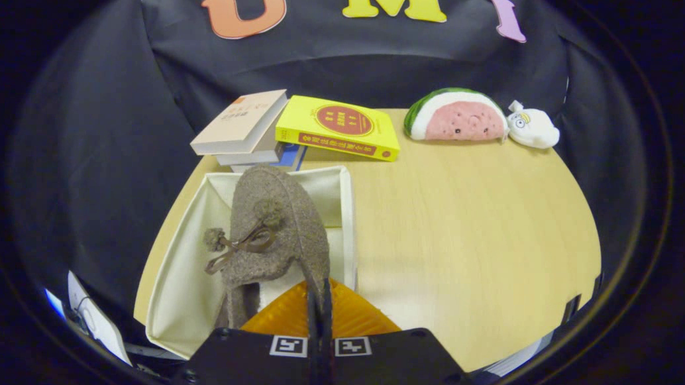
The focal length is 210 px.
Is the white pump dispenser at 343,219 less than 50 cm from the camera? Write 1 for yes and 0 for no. I can't tell, because I don't see any white pump dispenser.
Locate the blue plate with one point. I can't see the blue plate here.
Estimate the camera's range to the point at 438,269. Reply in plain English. Relative to the camera, the point at 438,269 sits at a depth of 28.6 cm.
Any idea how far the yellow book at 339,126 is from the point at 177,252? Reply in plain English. Going straight from the yellow book at 339,126 to the point at 177,252 covers 40.2 cm.
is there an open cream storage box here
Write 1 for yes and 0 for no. 1
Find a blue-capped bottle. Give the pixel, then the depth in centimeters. This image doesn't seem to have a blue-capped bottle in it.
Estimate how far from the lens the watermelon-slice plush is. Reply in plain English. The camera is separated from the watermelon-slice plush by 42.9 cm.
